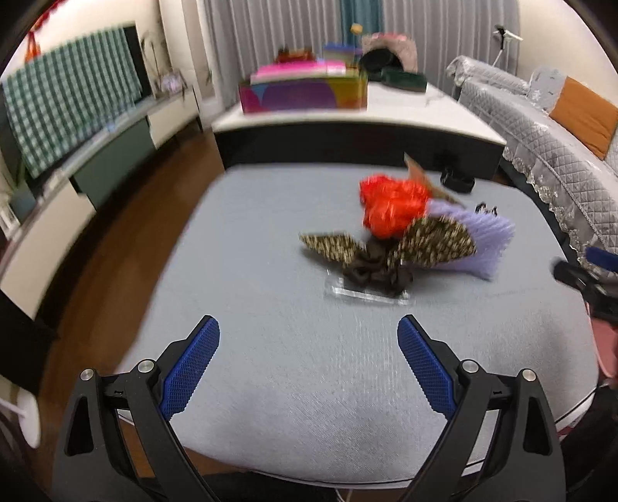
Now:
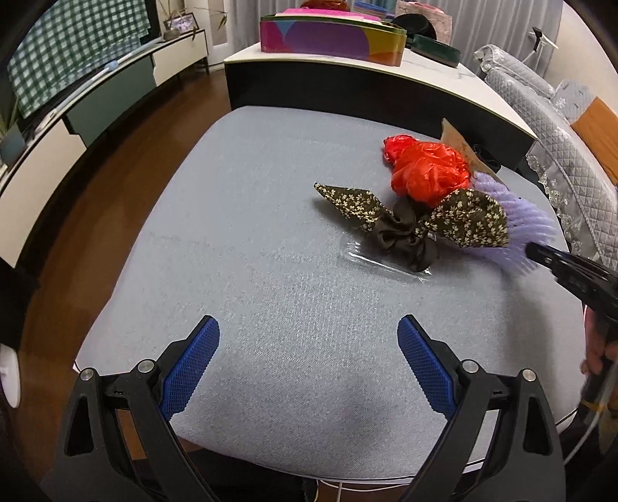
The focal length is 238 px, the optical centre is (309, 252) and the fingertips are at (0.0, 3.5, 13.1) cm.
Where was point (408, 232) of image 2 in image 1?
[380, 264]
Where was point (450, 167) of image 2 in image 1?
[411, 201]
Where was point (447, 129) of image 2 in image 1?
[409, 164]
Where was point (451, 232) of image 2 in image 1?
[416, 258]
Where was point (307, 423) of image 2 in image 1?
[310, 433]
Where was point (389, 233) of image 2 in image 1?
[363, 268]
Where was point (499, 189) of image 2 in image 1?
[454, 211]
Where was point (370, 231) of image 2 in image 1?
[349, 268]
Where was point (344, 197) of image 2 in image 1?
[325, 241]
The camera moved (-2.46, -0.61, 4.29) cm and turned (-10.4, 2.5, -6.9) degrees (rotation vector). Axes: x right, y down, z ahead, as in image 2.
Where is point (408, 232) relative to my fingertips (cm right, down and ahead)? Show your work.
In image 1: (380, 264)
Lens distortion: too large to triangulate
Depth by eye ≈ 19.9 cm
Right of the camera ≈ 8.8 cm
Down from the camera ≈ -1.8 cm
Offset = (right, down, depth) − fingertips = (8.8, -1.8, 19.9) − (0.0, 3.5, 13.1) = (8.8, -5.3, 6.8) cm
If I closed now, would that point be between the fingertips? no
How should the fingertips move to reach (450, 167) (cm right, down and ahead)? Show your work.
In image 1: (411, 201)
Lens distortion: too large to triangulate
Depth by eye ≈ 17.6 cm
Right of the camera ≈ 12.6 cm
Down from the camera ≈ -7.5 cm
Offset = (right, down, depth) − fingertips = (12.6, -7.5, 17.6) − (0.0, 3.5, 13.1) = (12.6, -11.0, 4.5) cm
If I closed now, would that point be between the fingertips? no
